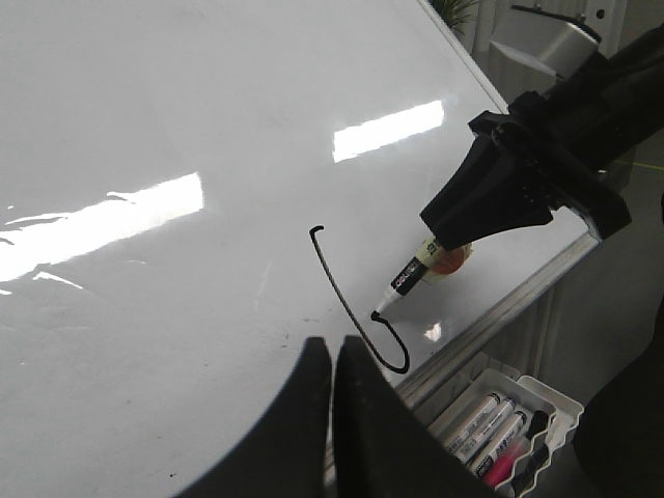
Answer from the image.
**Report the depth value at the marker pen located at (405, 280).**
38.6 cm

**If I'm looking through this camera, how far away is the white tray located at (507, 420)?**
54.4 cm

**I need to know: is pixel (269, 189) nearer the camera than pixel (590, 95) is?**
nope

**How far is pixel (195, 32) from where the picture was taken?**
42.3 cm

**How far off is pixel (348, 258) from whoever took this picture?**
38.1 cm

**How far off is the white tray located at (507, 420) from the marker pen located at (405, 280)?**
26.2 cm

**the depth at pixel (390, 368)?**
34.9 cm

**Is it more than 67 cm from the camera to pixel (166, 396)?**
nope

